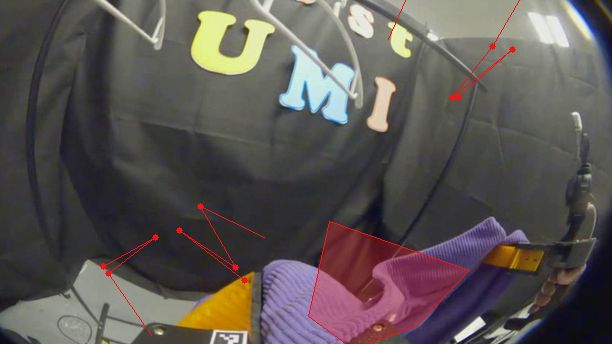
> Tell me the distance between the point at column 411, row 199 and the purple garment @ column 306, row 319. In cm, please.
Approximately 114.0 cm.
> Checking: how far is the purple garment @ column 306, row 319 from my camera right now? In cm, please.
9.1 cm from the camera.
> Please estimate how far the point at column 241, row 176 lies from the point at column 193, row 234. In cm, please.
Just about 38.7 cm.
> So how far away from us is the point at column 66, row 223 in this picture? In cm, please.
Approximately 69.6 cm.
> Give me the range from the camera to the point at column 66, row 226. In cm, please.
About 69.6 cm.
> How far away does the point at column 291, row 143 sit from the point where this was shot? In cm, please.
Looks like 95.0 cm.
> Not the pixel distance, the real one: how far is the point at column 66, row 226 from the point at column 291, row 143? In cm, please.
My estimate is 124.1 cm.
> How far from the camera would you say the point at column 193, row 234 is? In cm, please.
It's about 93.4 cm away.
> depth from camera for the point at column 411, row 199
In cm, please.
Estimated at 109.7 cm.
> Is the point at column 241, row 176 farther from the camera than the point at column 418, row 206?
no
